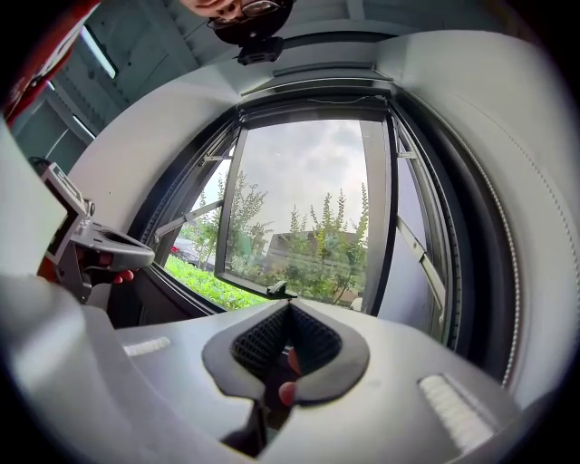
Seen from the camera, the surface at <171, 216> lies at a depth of 0.376 meters.
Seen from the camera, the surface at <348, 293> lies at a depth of 0.458 meters.
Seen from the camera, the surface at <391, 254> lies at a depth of 0.367 meters.
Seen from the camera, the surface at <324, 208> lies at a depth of 0.492 meters.
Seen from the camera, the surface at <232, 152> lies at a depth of 0.579 meters.
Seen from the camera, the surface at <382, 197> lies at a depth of 0.427 meters.
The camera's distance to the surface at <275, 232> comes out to 0.546 meters.
